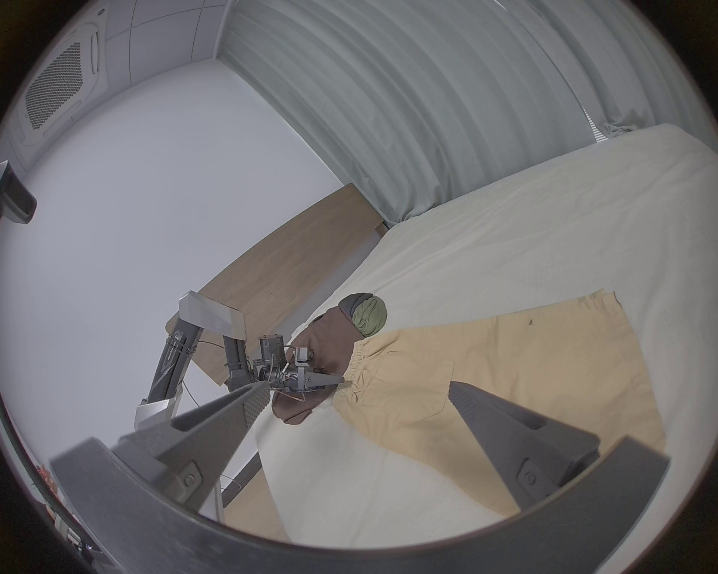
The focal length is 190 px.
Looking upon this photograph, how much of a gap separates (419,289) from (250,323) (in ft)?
2.620

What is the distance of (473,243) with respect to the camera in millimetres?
524

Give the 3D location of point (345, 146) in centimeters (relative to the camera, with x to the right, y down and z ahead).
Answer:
(-8.8, -99.5, 118.4)

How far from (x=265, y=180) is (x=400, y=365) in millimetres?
1317

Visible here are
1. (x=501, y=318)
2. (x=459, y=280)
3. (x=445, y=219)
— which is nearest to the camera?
(x=501, y=318)

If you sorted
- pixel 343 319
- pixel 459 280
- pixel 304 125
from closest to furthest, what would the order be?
pixel 459 280 < pixel 343 319 < pixel 304 125

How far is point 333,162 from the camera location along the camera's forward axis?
130.8cm

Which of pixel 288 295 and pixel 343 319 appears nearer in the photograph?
pixel 343 319

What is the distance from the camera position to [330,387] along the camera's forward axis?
1.443 feet

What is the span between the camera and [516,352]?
0.205 metres

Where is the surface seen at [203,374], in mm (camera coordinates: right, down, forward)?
(-739, 418, 729)

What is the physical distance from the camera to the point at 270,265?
3.232ft

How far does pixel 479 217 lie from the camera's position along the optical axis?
0.624 m

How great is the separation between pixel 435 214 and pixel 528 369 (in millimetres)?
1028

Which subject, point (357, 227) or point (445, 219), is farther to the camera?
point (357, 227)

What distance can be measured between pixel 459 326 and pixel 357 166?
136.9cm

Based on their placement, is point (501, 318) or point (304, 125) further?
point (304, 125)

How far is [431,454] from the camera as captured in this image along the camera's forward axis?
0.176 m

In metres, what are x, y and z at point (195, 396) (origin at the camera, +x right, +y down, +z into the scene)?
(-0.786, 0.526, 0.682)

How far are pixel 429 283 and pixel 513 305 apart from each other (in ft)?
0.860

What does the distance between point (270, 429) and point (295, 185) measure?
52.80 inches

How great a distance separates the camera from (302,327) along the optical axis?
941 mm

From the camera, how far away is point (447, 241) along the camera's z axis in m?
0.651
